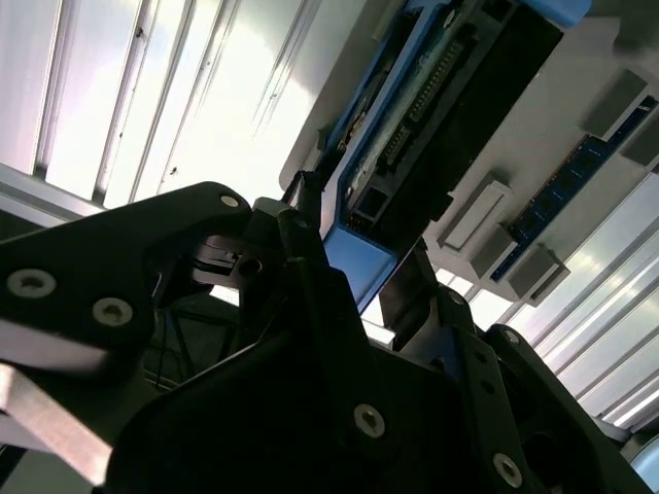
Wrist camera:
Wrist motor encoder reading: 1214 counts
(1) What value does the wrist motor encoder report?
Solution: 1214 counts
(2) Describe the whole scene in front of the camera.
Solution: A black robotic gripper with round metal screws reaches in from the bottom of the view and is at a blue-framed object with circuit board parts inside. To the right, a dark blue strip sits among grey blocks on a grey surface. Ribbed, shiny metal profiles run along the upper left and lower right.
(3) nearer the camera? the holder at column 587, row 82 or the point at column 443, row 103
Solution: The point at column 443, row 103.
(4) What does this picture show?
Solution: A black gripper is at a blue-framed piece of electronics above a grey surface, with a dark blue strip among grey blocks nearby and shiny ribbed metal around it.
